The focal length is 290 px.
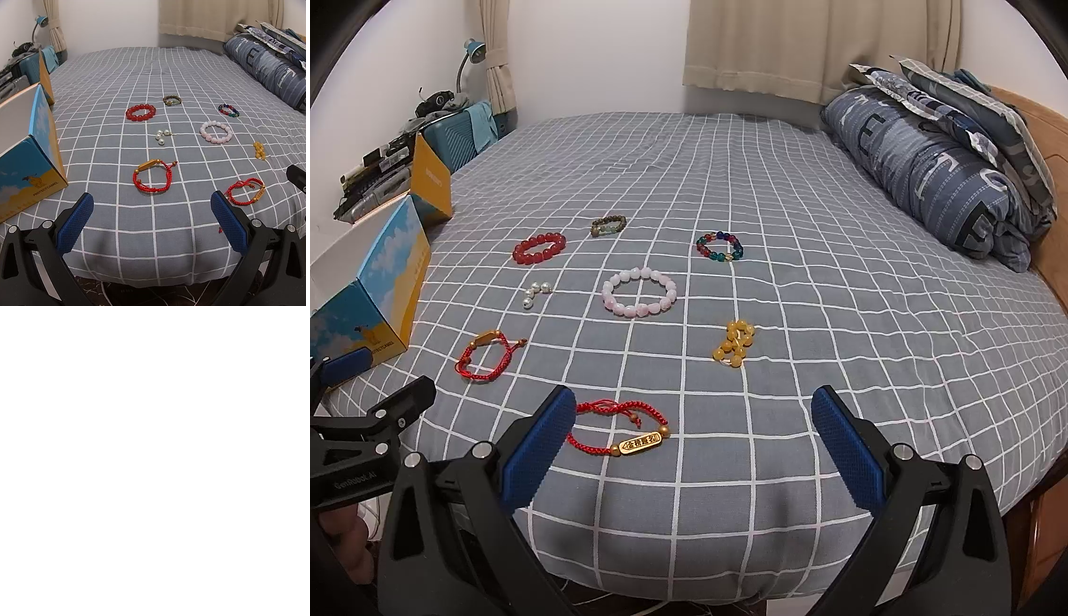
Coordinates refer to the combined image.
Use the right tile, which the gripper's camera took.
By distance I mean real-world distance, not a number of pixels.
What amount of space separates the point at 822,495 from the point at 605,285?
0.272 meters

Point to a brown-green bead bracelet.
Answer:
(609, 225)

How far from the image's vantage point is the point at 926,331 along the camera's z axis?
10.82 inches

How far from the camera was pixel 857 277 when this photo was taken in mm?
341

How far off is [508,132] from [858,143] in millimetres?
1522

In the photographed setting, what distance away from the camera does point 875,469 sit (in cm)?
6.0

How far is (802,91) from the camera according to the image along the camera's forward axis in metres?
0.799

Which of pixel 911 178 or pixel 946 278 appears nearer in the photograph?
pixel 946 278

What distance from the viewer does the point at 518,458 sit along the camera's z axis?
0.204 ft

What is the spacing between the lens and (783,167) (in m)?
0.722

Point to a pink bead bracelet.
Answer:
[639, 292]

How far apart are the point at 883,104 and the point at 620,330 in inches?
40.02

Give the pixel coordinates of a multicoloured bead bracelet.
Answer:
(720, 246)

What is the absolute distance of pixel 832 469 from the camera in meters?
0.171

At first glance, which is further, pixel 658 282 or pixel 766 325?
pixel 658 282

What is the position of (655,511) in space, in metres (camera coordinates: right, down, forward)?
(-0.025, 0.126, 0.149)

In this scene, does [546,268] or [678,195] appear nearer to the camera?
[546,268]

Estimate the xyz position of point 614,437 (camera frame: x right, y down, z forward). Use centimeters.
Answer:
(-5.7, 8.9, 18.4)

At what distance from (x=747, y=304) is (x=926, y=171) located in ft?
1.952

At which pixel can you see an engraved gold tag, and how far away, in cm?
(639, 444), 17.6 cm

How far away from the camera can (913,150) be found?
0.497 metres
